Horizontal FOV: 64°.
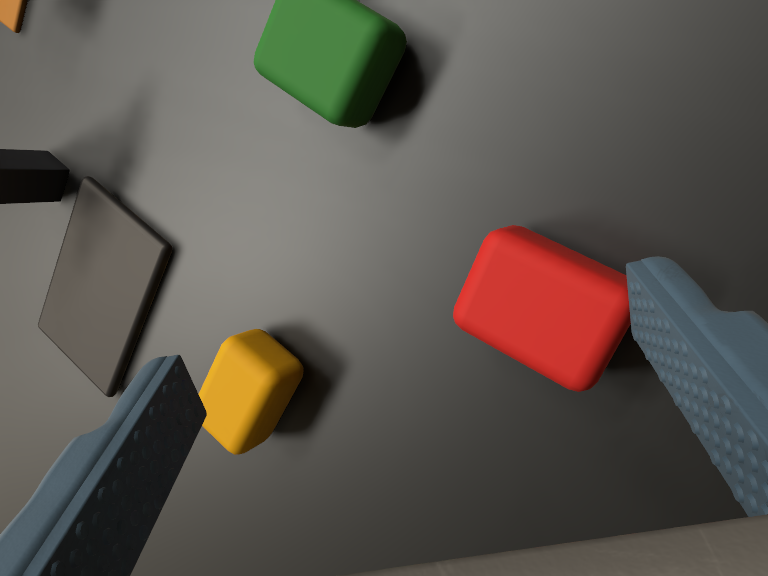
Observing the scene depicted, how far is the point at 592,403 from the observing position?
0.26 m

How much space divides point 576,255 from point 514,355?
0.04m

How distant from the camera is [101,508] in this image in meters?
0.12

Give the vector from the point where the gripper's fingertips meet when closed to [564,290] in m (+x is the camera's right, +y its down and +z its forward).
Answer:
(0.061, -0.013, 0.067)

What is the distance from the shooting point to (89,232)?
376mm

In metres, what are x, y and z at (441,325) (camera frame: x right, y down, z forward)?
(0.027, 0.017, 0.284)

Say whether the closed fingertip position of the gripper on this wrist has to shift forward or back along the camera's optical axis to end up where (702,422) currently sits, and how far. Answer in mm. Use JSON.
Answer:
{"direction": "back", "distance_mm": 43}

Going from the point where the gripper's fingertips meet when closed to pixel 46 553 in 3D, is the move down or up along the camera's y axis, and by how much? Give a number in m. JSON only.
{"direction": "down", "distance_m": 0.030}

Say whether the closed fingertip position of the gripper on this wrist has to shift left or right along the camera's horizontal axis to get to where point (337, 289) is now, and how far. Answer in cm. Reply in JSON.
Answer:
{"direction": "left", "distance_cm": 2.7}

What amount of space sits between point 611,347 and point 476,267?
0.187 feet

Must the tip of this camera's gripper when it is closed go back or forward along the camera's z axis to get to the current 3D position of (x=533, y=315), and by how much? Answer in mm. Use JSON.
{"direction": "forward", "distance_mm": 74}

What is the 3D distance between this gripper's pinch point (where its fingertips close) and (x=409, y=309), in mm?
137

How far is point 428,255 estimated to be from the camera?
281 millimetres

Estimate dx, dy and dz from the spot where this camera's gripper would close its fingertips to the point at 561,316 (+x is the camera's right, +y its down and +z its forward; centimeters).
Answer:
(6.0, -0.4, 6.9)

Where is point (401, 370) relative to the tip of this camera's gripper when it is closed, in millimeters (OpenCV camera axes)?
(4, 26, 144)

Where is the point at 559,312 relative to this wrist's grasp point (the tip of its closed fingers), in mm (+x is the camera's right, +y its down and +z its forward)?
(60, -5, 70)

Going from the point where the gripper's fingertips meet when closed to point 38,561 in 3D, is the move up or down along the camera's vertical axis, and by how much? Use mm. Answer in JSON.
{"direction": "down", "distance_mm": 31}

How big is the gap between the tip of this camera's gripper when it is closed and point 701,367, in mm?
70

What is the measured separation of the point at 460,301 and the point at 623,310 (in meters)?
0.06

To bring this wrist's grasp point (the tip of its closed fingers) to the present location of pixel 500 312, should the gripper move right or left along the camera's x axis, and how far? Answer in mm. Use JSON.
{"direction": "right", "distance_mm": 40}
